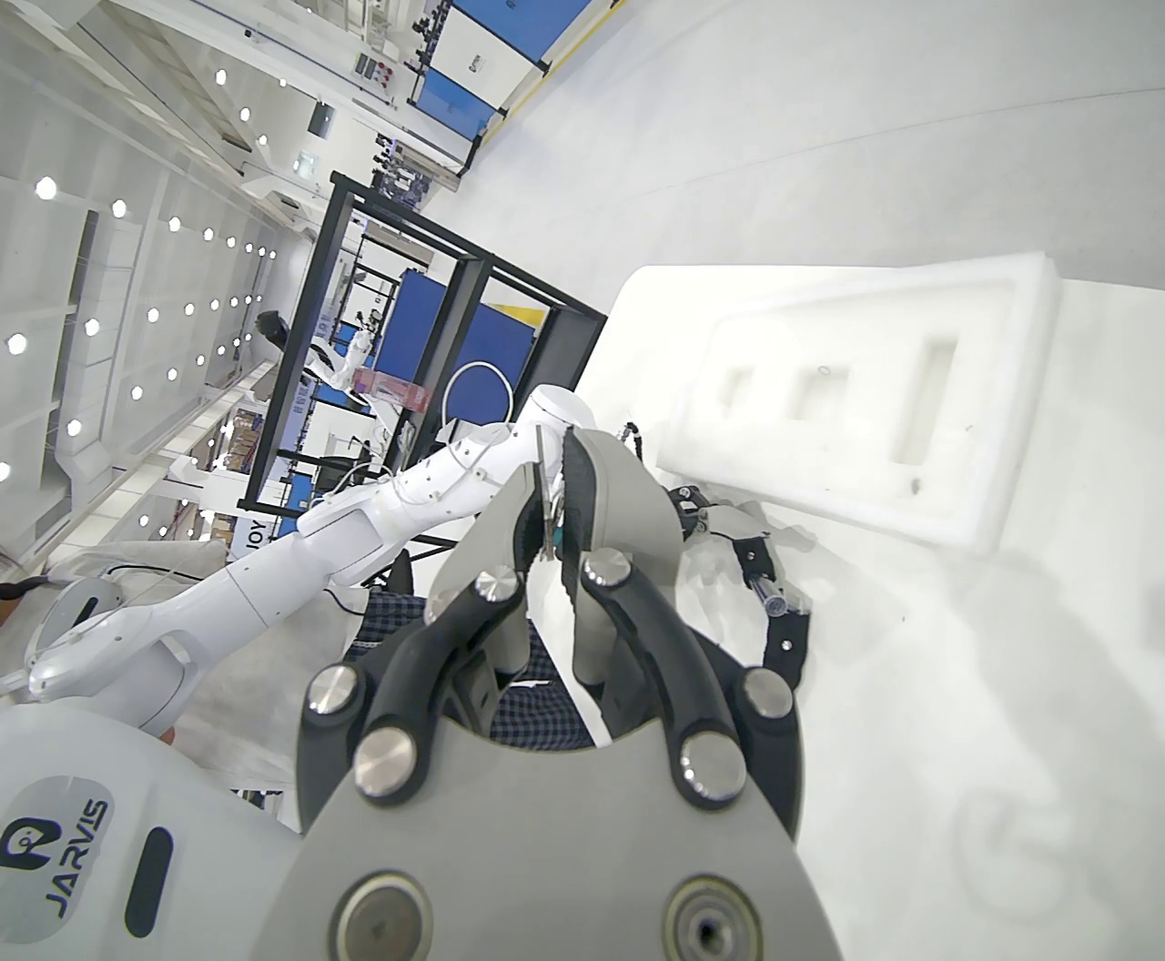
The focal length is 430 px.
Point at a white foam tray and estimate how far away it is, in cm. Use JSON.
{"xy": [1003, 410], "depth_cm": 26.1}
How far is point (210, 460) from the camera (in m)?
5.328
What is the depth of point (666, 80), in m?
2.108
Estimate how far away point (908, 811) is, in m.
0.265
